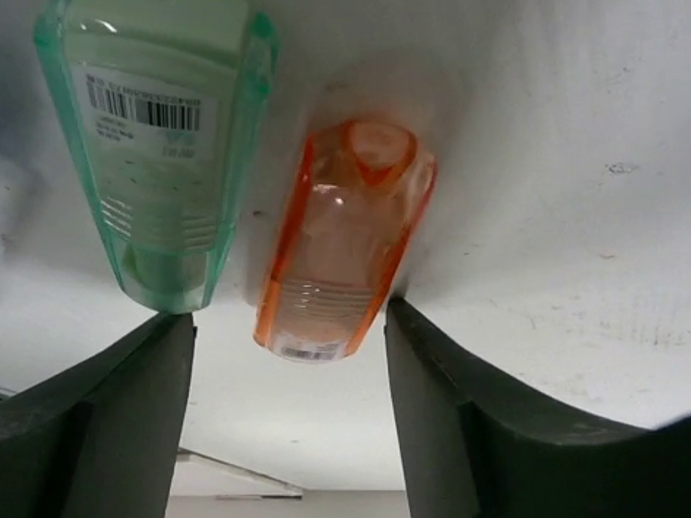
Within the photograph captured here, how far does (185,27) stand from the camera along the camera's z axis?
59 millimetres

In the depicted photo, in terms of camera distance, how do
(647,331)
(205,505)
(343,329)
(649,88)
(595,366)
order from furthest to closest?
(205,505) → (595,366) → (647,331) → (343,329) → (649,88)

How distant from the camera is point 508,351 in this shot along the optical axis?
0.179 meters

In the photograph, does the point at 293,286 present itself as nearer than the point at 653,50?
No

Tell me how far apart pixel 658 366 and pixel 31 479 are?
0.597ft

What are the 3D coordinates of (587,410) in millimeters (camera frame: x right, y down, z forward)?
(96, 60, 238)

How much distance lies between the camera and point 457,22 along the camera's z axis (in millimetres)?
70

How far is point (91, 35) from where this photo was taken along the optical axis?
57 millimetres

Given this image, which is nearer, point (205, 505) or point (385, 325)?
point (385, 325)

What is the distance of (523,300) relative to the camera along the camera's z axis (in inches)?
5.70

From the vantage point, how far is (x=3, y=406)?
0.083 meters

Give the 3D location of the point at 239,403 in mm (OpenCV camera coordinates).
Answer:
(-46, 62, 251)

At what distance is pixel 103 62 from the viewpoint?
0.191 feet

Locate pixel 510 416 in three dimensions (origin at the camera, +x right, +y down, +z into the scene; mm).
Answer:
(21, 20, 76)

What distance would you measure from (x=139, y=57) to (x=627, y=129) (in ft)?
0.228

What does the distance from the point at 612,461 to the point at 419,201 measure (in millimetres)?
59

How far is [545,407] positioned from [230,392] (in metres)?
0.175

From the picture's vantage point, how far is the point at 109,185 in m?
0.076

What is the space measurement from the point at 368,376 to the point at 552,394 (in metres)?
0.070

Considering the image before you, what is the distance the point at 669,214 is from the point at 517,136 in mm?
39

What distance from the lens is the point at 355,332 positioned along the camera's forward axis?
0.136m

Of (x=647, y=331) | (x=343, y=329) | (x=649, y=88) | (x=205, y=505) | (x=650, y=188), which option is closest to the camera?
(x=649, y=88)

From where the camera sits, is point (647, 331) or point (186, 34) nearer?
point (186, 34)
